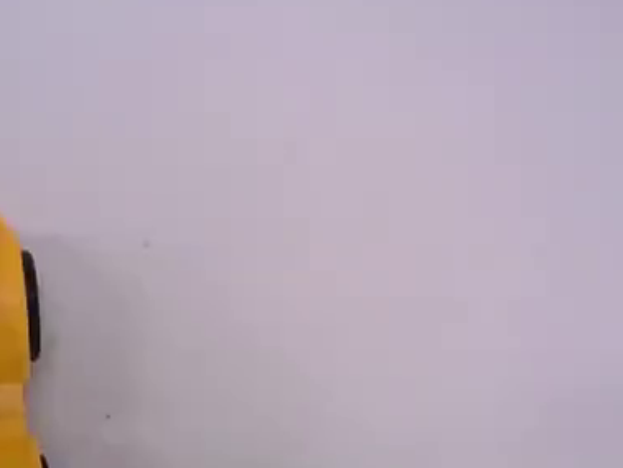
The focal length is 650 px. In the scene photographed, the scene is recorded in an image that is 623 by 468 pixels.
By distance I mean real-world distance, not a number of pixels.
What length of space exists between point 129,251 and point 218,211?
3.0cm

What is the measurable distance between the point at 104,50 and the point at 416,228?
4.48 inches

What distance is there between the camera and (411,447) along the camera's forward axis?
0.646 feet

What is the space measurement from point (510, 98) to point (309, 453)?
0.16 m

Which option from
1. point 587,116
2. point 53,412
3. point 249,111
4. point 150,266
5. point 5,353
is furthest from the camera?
point 587,116

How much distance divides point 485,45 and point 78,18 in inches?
6.12

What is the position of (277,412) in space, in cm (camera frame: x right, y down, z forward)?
(-1.0, 5.1, 18.1)

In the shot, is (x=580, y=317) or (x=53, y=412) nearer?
(x=53, y=412)

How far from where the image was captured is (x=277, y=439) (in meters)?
0.18

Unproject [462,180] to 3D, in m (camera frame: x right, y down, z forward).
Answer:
(0.054, -0.019, 0.240)

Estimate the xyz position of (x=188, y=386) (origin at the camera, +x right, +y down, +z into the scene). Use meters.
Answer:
(-0.034, 0.042, 0.172)

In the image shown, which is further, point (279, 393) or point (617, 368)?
point (617, 368)

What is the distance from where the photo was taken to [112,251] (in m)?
0.17

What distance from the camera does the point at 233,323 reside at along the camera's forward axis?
0.18m

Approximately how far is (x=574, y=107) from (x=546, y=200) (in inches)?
1.91

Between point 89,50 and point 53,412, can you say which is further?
point 89,50

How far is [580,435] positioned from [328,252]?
0.371ft

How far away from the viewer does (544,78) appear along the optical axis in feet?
0.91

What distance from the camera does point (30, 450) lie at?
0.13m

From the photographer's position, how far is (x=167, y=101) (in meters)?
0.20

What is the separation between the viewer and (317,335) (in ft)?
0.64

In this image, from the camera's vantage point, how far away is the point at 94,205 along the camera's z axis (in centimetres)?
17.6

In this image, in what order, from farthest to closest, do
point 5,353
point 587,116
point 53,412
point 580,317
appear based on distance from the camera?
point 587,116 > point 580,317 > point 53,412 > point 5,353
